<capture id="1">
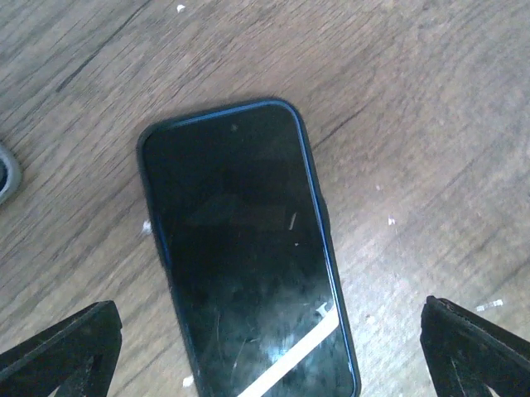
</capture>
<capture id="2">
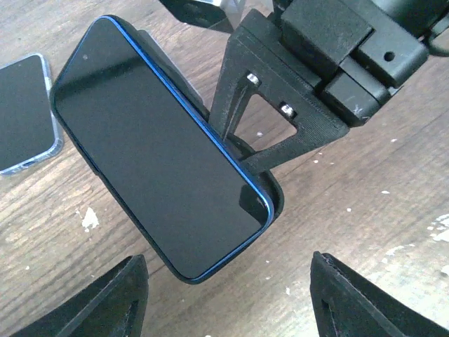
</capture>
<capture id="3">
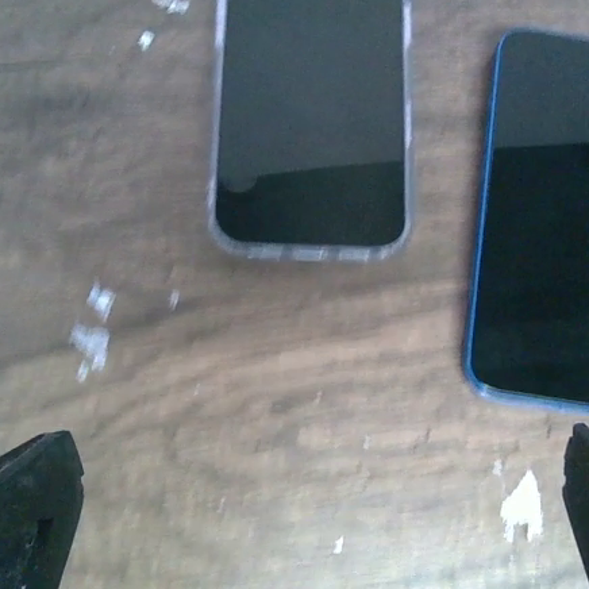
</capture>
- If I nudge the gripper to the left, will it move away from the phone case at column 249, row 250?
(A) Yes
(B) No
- (B)
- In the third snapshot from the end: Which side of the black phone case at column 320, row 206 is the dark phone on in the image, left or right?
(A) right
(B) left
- (B)
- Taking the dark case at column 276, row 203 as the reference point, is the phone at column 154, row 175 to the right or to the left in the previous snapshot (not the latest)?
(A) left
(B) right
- (A)
